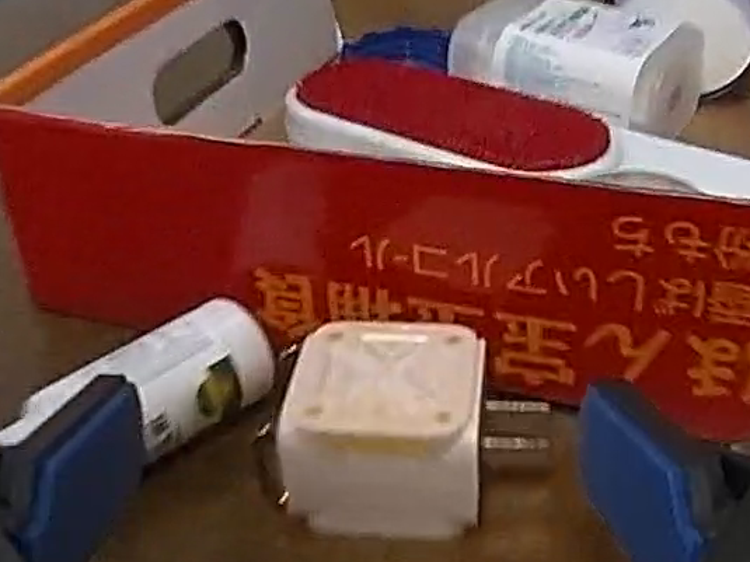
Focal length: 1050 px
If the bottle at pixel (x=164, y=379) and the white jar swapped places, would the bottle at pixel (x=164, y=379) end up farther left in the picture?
no
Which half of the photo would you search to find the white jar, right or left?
right
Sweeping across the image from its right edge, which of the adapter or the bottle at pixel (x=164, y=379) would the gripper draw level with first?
the adapter
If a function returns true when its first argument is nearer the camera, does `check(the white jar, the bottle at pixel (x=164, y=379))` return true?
no
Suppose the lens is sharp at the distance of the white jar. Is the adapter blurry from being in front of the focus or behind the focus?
in front of the focus
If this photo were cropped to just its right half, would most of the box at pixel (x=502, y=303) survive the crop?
yes
